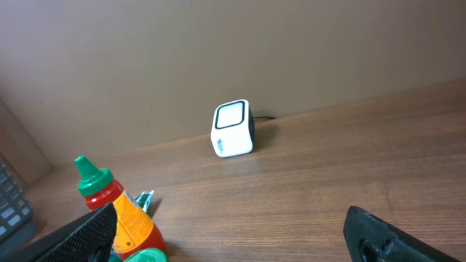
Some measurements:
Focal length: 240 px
Which direction in the picture, right or left, would the green lid located at <97, 177> travel if it were pushed directly toward the gripper?
1. right 2. left
Answer: 1.
If the gripper's lateral error is its position minus the bottle located at <138, 236>'s, with leftward positive in the camera view, is that error positive or negative?
1. positive 2. negative
Answer: 2.
Reading the photo row by row from the top, which of the bottle located at <138, 236> or the green lid located at <97, 177> would you reach first?
1. the bottle 2. the green lid
Answer: 2.
If this photo were printed and then turned round through a half circle, which side would the bottle located at <138, 236> be on, right or left?
1. left 2. right
Answer: 2.
When packing items in order from the camera's right side to its left side, would the gripper be packed after the green lid located at <97, 177>?
1. yes 2. no
Answer: 2.
